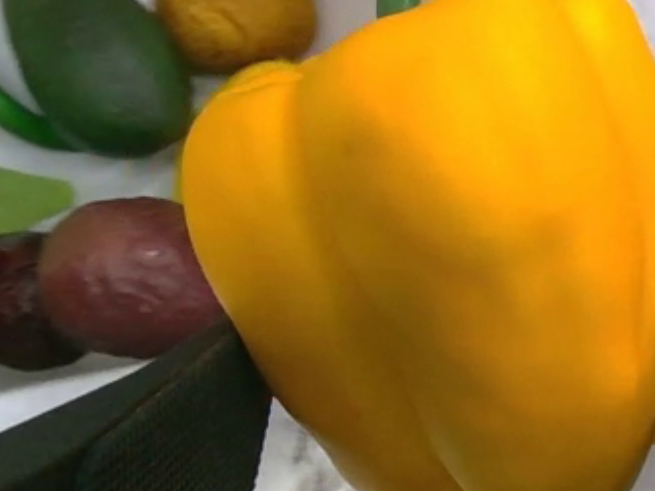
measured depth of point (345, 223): 11 cm.
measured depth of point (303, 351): 13 cm.
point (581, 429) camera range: 12 cm.
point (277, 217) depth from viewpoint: 12 cm.
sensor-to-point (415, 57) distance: 11 cm.
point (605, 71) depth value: 12 cm.
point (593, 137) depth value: 11 cm.
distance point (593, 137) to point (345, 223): 3 cm.
